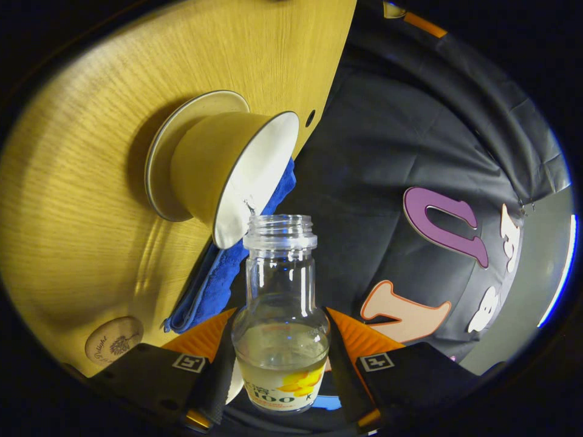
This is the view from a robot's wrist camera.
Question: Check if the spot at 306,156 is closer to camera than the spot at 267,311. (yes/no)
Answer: No

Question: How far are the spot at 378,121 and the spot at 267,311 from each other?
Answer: About 24.6in

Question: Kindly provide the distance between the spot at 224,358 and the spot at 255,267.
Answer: About 2.4in

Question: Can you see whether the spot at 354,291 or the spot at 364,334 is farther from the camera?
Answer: The spot at 354,291

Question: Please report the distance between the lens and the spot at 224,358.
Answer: About 2.7in

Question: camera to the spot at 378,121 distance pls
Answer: About 19.1in

